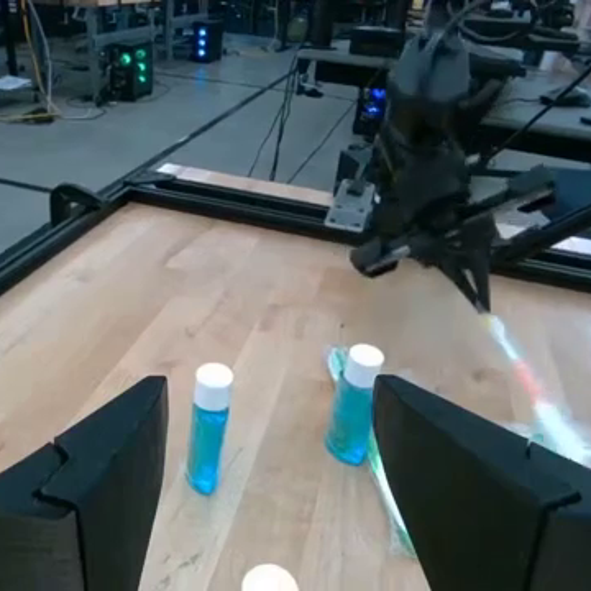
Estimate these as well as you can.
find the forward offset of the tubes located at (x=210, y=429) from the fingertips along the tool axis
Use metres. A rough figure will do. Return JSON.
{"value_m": 0.19}
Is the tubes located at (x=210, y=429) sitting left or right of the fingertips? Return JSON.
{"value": "left"}
